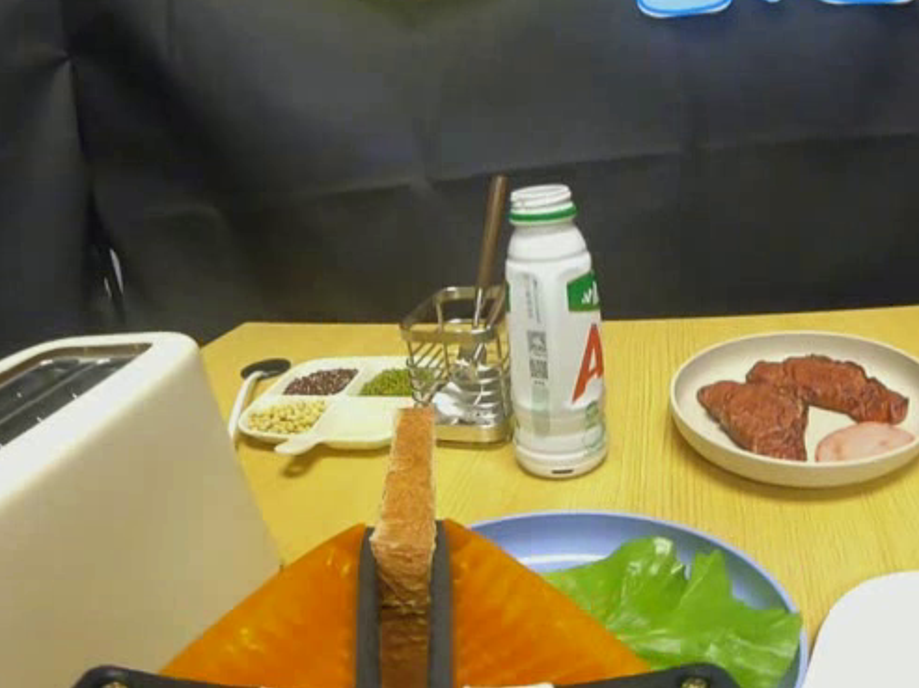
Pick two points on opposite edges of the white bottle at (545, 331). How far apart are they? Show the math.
Actual size ≈ 5.6 cm
Edges: (508, 333), (599, 329)
Apparent size = √((599 - 508)² + (333 - 329)²) = 91 px
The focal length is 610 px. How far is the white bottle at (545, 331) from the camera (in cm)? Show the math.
Depth = focal length × actual size / apparent size = 610 × 5.6 / 91 = 37.5 cm
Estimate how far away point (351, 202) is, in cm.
78.0
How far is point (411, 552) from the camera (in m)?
0.123
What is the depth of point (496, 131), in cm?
69.4
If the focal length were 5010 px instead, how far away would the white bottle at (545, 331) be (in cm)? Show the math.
Depth = focal length × actual size / apparent size = 5010 × 5.6 / 91 = 308.3 cm
